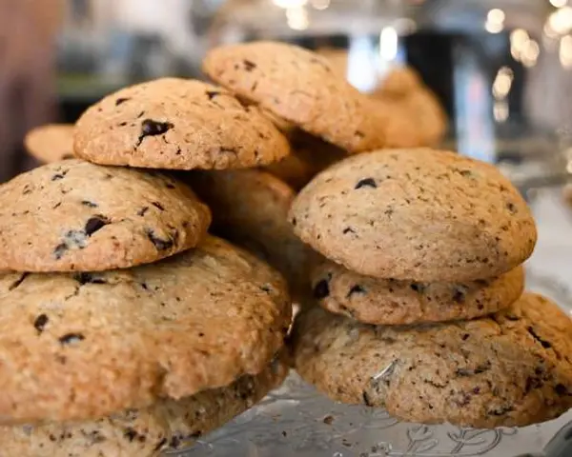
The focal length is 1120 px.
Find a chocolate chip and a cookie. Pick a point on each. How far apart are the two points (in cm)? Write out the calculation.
Chocolate chip: pixel (153, 129), depth ≈ 34.4 cm
Cookie: pixel (416, 217), depth ≈ 34.2 cm
Gap in the image plane ≈ 8.5 cm
Depth gap = 34.4 − 34.2 = 0.2 cm
Straight-line distance = √(gap in the image plane² + depth gap²) = √(8.5² + 0.2²) = 8.5 cm
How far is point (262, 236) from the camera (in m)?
0.396
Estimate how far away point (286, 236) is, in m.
0.392
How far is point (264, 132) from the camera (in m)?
0.363
